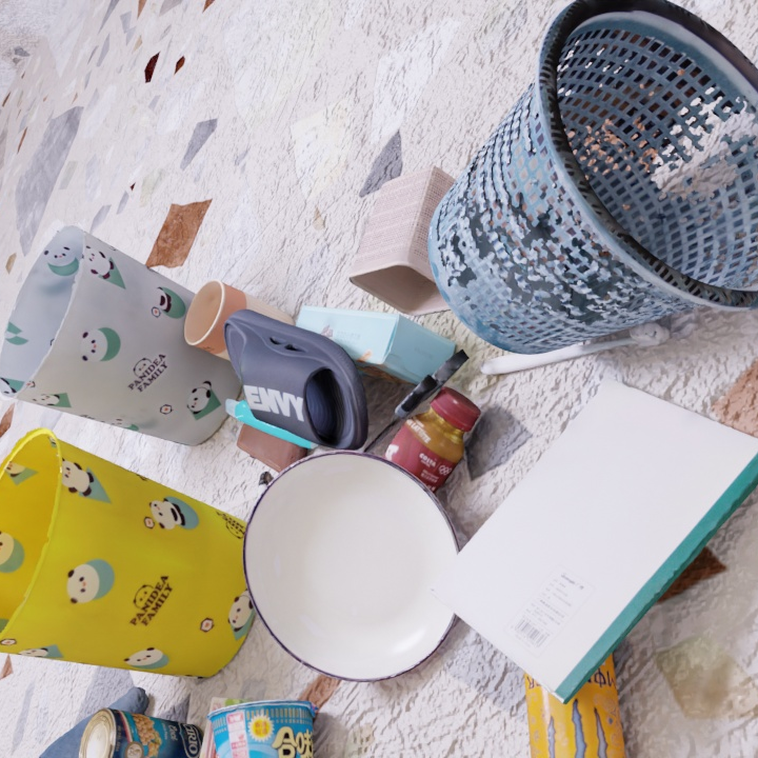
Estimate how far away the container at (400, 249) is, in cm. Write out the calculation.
Edge pixels: (415, 172), (414, 315)
Real size parallel to the image plane ≈ 13.6 cm
Size in the image = √((415 − 414)² + (315 − 172)²) = 143 px
Focal length ≈ 970 px
Distance from the camera = focal length × real size ÷ size in the image = 970 × 13.6 ÷ 143 = 92.3 cm
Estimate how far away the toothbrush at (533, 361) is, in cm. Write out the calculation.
Edge pixels: (481, 367), (669, 330)
Real size parallel to the image plane ≈ 15.3 cm
Size in the image = √((669 − 481)² + (367 − 330)²) = 192 px
Distance from the camera = focal length × real size ÷ size in the image = 970 × 15.3 ÷ 192 = 77.3 cm
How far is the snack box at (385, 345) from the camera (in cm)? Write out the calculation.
Edge pixels: (304, 306), (436, 371)
Real size parallel to the image plane ≈ 14.4 cm
Size in the image = √((436 − 304)² + (371 − 306)²) = 147 px
Distance from the camera = focal length × real size ÷ size in the image = 970 × 14.4 ÷ 147 = 95.0 cm
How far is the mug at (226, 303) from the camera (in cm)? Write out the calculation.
Edge pixels: (203, 285), (293, 324)
Real size parallel to the image plane ≈ 11.7 cm
Size in the image = √((293 − 203)² + (324 − 285)²) = 98 px
Distance from the camera = focal length × real size ÷ size in the image = 970 × 11.7 ÷ 98 = 115.8 cm
